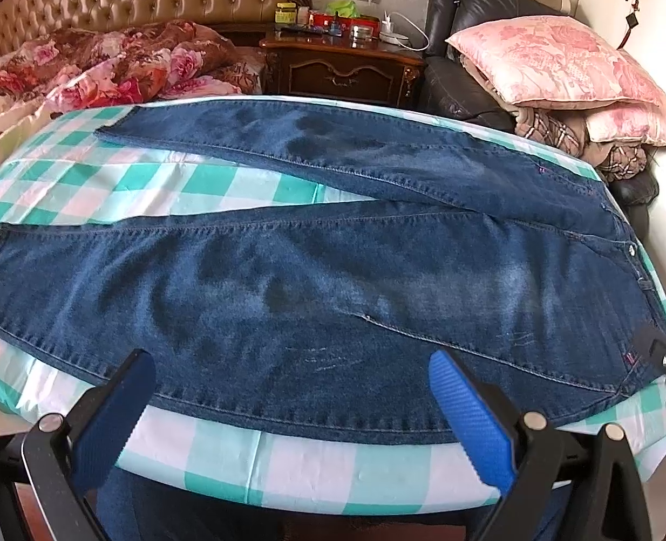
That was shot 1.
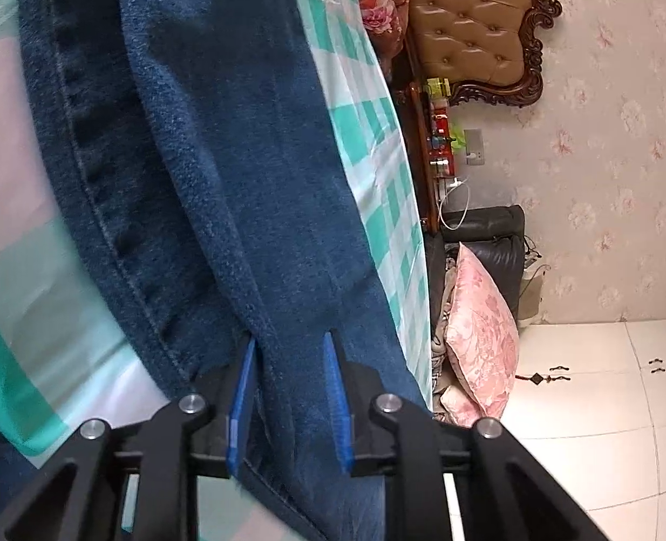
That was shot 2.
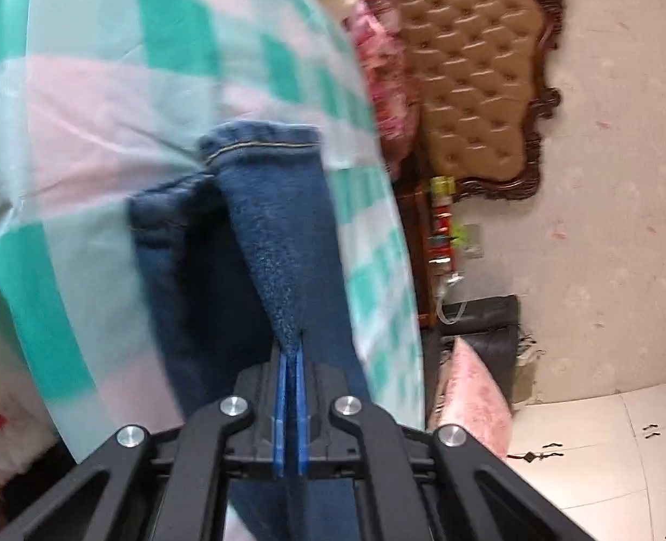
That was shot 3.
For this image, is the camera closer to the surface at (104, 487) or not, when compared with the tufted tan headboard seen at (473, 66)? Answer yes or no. Yes.
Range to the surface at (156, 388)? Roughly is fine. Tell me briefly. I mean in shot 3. Somewhere near 108 mm.
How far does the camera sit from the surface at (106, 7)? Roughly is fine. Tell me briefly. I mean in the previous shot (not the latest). 61 mm, roughly.
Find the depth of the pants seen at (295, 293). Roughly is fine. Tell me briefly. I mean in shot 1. The depth is 273 mm.
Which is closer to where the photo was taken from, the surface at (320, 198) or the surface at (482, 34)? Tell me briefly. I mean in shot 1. That's the surface at (320, 198).
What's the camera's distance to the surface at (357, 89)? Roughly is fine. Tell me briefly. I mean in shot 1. Maybe 1055 mm.
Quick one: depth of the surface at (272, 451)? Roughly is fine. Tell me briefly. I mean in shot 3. Approximately 64 mm.
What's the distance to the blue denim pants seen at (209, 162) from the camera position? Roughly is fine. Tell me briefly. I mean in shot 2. That's 111 mm.
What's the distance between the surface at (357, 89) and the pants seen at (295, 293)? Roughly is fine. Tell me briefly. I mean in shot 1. That's roughly 1032 mm.
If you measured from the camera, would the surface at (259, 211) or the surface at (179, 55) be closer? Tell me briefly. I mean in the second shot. The surface at (179, 55), I think.
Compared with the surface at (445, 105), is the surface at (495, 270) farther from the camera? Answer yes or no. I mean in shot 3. Yes.
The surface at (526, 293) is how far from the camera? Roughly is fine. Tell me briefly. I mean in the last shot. I'd say 1562 mm.
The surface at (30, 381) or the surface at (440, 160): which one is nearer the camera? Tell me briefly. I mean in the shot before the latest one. That's the surface at (30, 381).
